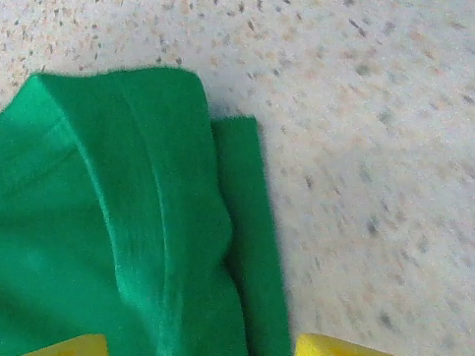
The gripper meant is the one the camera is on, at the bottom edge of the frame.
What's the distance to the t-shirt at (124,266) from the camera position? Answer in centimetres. 12
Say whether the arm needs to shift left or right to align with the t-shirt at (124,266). left
